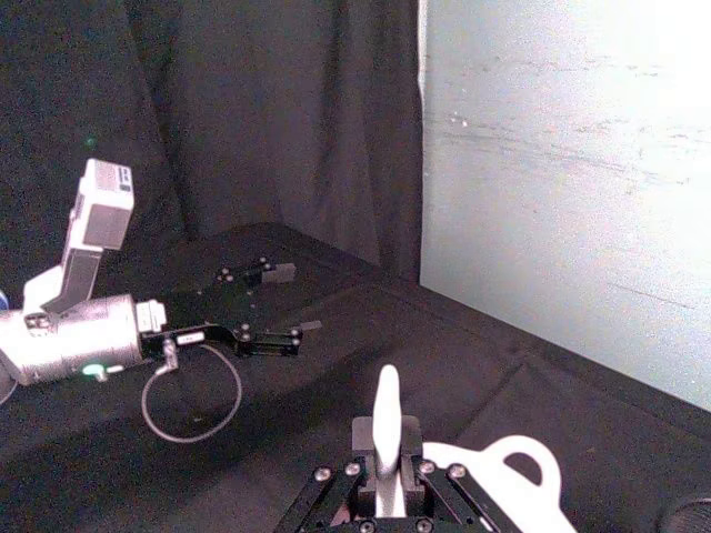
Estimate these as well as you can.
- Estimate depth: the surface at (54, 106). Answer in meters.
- 0.605 meters.
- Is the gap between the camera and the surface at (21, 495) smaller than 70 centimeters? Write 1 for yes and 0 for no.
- 1
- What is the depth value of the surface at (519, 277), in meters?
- 0.854 meters.
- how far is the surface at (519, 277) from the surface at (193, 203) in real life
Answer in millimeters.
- 631 millimeters.
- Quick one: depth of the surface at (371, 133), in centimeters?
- 87.8 centimeters.
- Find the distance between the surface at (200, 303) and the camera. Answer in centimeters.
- 38.7 centimeters.
